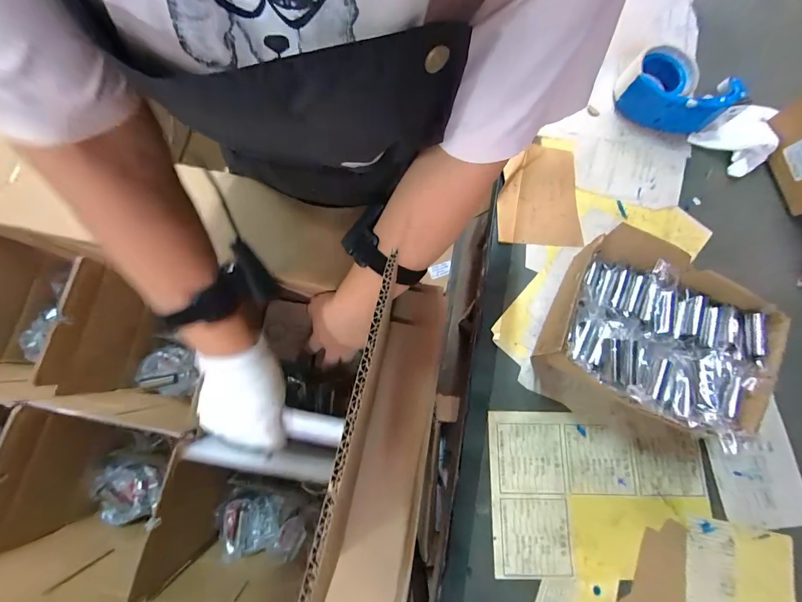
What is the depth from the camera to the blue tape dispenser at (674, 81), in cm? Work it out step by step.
Opposite edges: (627, 67), (722, 113)
Physical size across the line of sight ≈ 15.4 cm
Size in the image = √((722 - 627)² + (113 - 67)²) = 106 px
Focal length ≈ 350 px
Depth = focal length × physical size / size in the image = 350 × 15.4 / 106 = 50.8 cm
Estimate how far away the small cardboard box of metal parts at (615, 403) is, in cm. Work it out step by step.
Opposite edges: (552, 300), (771, 396)
Physical size across the line of sight ≈ 28.3 cm
Size in the image = √((771 - 552)² + (396 - 300)²) = 239 px
Depth = focal length × physical size / size in the image = 350 × 28.3 / 239 = 41.4 cm
